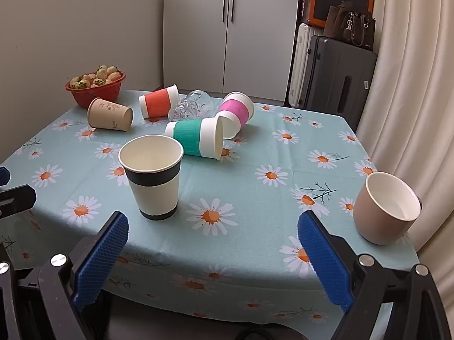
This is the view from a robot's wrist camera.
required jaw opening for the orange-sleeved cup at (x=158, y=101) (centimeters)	6.4
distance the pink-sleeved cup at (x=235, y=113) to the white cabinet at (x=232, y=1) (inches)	54.2
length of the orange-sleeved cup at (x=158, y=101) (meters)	0.091
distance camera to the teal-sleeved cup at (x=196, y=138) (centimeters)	36.5
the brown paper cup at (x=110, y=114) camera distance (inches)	17.3
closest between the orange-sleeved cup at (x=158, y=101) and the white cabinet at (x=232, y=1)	orange-sleeved cup
